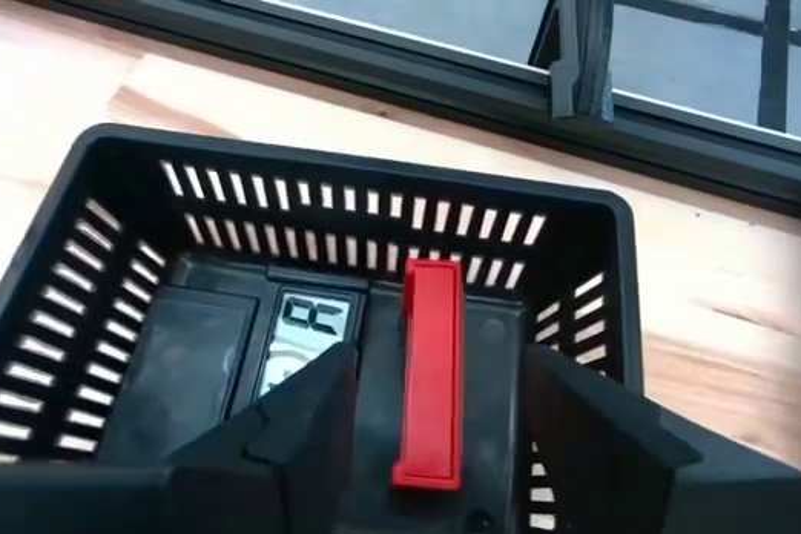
<question>From the wrist camera view, how far is the red block @ 430,369 from the fingertips?
a. 2.9 cm b. 5.7 cm</question>
<answer>a.</answer>
